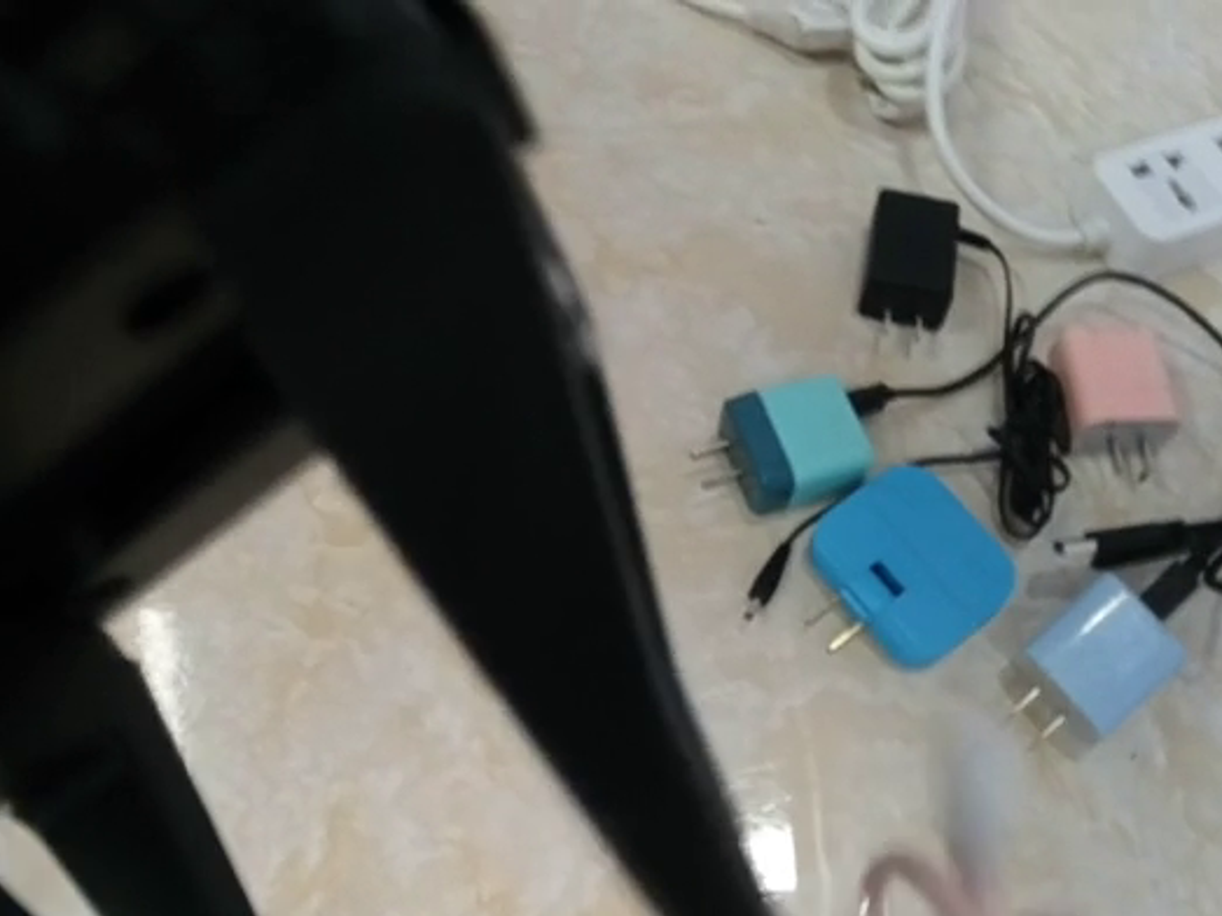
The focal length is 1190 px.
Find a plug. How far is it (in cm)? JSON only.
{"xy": [797, 445], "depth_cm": 41.6}
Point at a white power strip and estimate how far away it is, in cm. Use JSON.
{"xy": [1181, 192], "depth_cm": 44.7}
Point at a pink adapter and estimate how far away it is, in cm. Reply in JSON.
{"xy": [1108, 368], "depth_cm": 42.0}
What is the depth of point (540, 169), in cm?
51.0
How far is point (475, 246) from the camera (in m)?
0.071
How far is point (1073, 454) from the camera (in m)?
0.434
